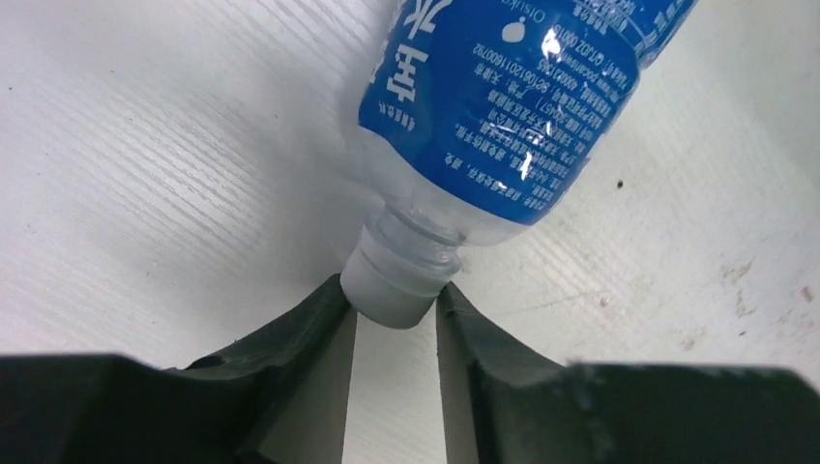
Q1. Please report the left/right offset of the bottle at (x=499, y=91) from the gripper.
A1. Right by 1.0in

